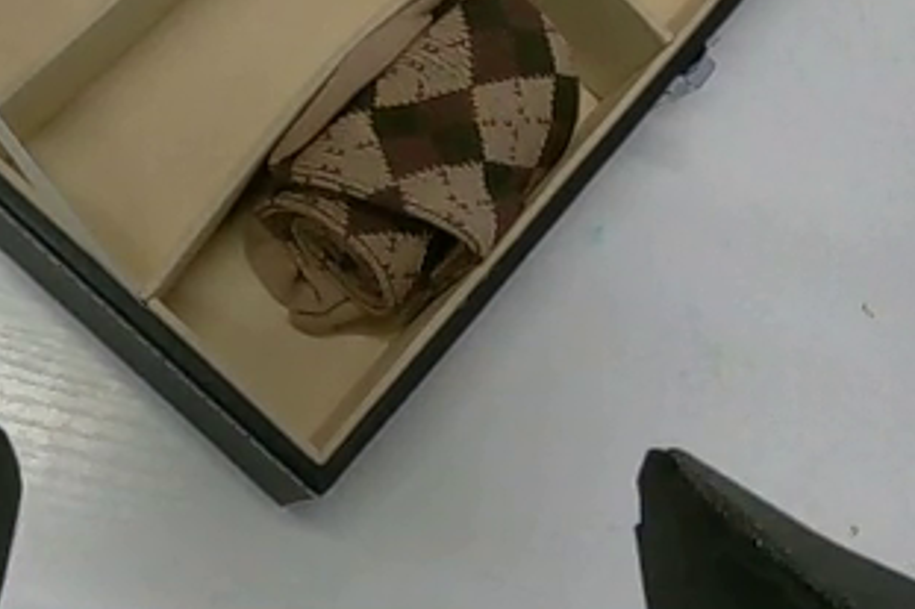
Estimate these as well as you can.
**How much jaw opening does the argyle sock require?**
Approximately 5.6 cm

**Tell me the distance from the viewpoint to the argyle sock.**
Approximately 29.8 cm

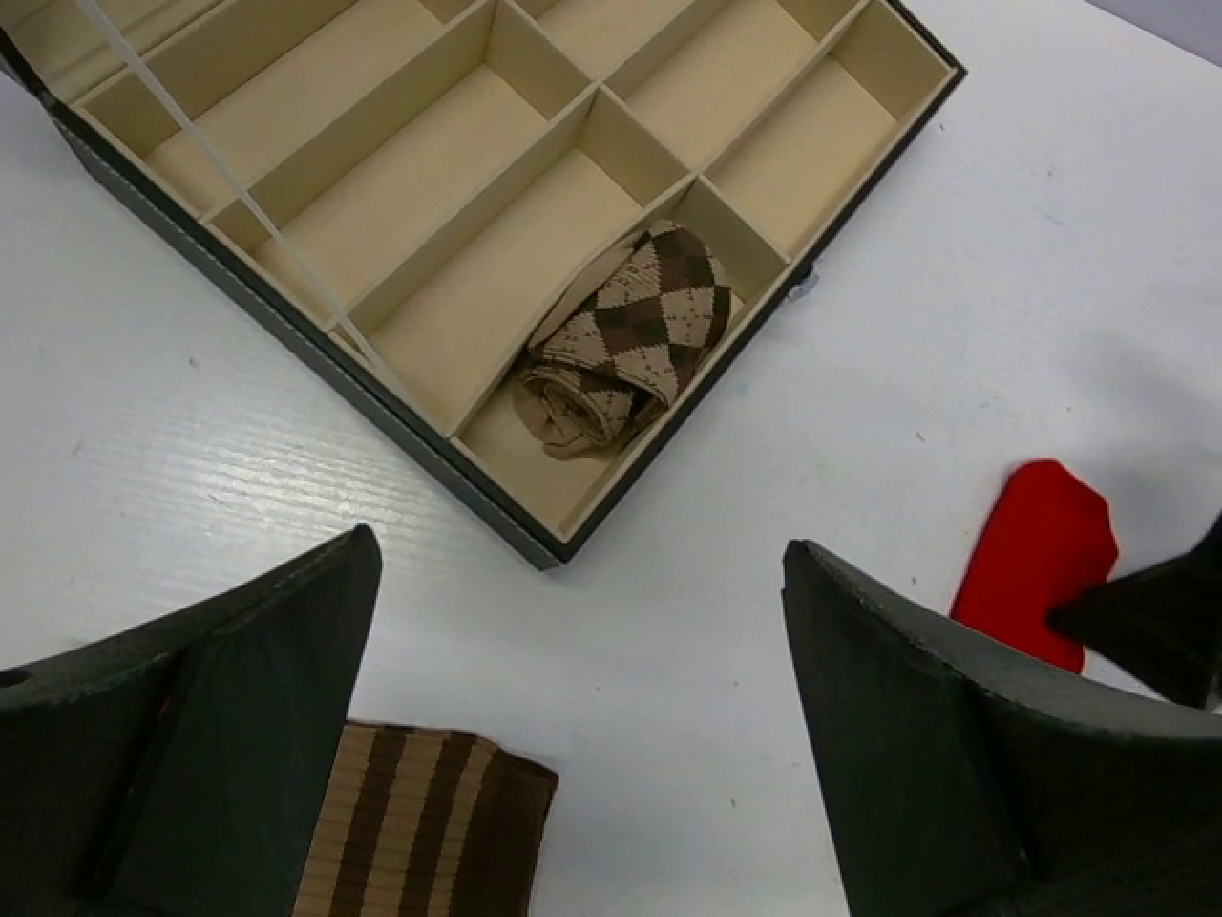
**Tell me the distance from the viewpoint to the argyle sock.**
Approximately 29.5 cm

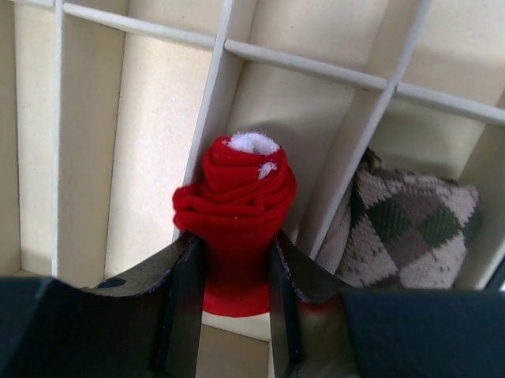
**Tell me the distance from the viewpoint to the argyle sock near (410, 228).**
Approximately 10.6 cm

